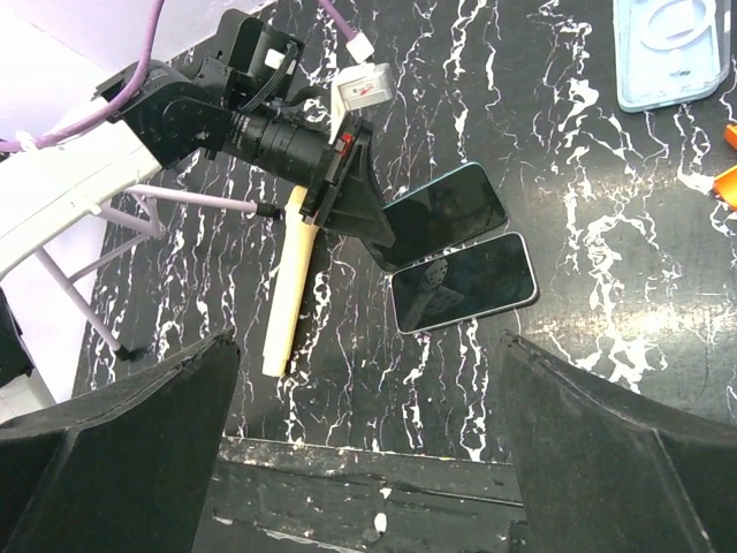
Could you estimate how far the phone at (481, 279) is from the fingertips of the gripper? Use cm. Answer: 31 cm in a straight line.
